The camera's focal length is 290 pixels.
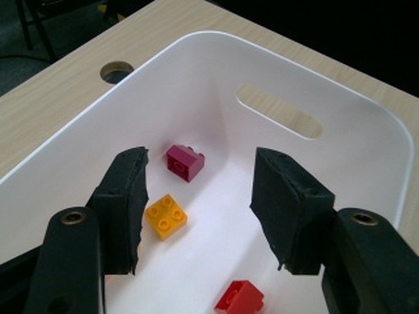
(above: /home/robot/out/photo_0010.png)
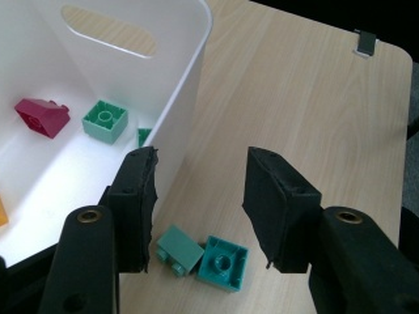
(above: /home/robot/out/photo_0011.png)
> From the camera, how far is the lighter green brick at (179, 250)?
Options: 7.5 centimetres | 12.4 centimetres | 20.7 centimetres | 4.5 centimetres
20.7 centimetres
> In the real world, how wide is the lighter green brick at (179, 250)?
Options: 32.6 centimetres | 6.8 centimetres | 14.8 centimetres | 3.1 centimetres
3.1 centimetres
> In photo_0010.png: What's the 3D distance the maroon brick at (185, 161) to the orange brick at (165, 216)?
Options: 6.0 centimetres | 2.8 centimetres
6.0 centimetres
